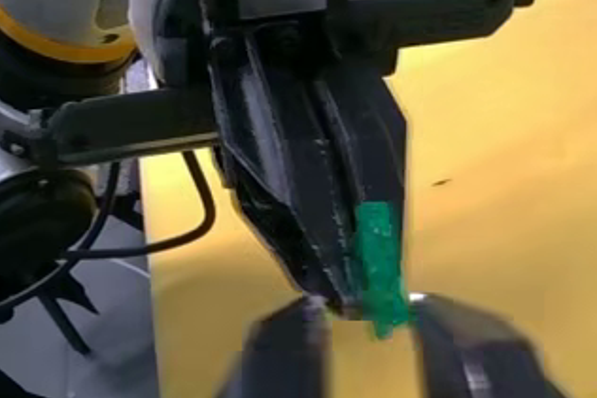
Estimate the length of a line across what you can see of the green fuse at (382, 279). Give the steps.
True span ≈ 2.0 cm
Edge pixels: (372, 203), (390, 334)
Span in the image = sqrt((390 - 372)^2 + (334 - 203)^2) = 132 px
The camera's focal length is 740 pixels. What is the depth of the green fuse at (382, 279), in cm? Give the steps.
Depth = focal length * true span / span in the image = 740 * 2.0 / 132 = 11.2 cm
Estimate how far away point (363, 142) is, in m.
0.128
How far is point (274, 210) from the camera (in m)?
0.125
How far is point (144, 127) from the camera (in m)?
0.169
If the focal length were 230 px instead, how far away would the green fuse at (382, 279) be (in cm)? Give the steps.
Depth = focal length * true span / span in the image = 230 * 2.0 / 132 = 3.5 cm
